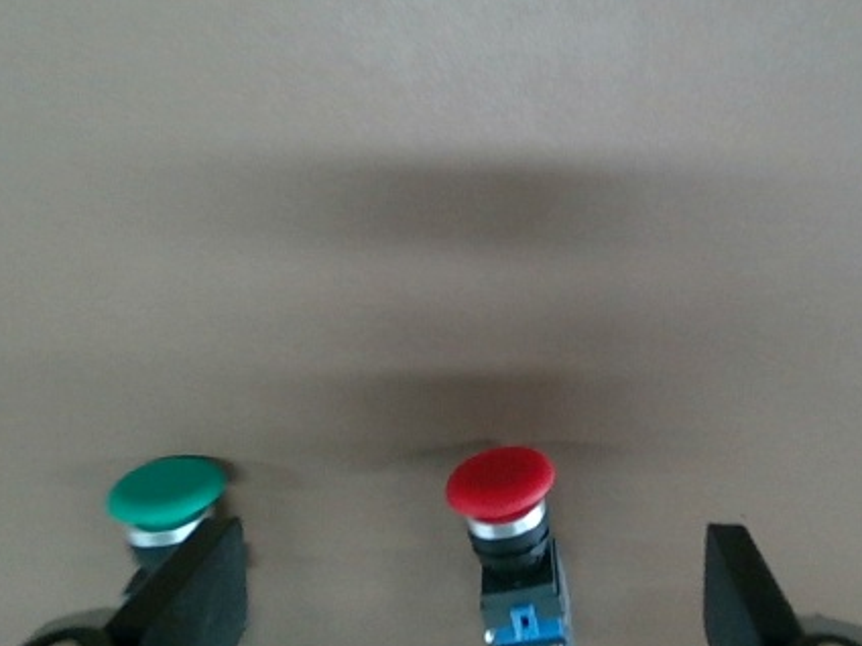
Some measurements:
- How broad is the red cap at <499, 486>? No need to be exact. Don't use digits.
- four centimetres
- I want to know how far the red cap at <499, 486> is from the camera. No need to be exact. Don't use digits.
- twenty-seven centimetres
